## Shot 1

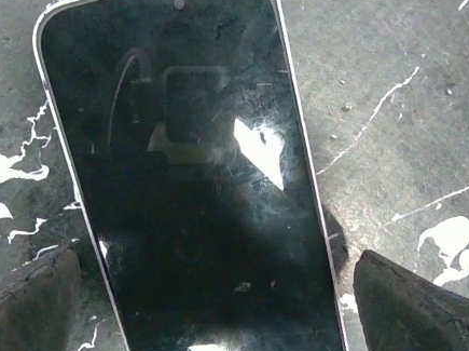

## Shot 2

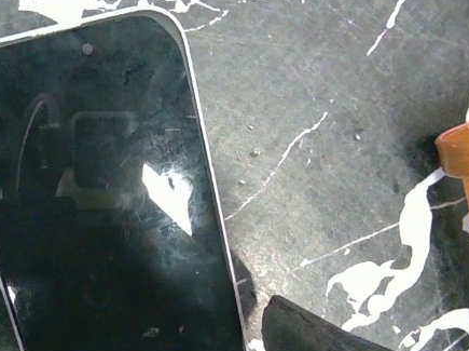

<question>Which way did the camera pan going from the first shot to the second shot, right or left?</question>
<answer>right</answer>
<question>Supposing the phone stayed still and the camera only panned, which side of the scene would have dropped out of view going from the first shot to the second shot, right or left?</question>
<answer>left</answer>
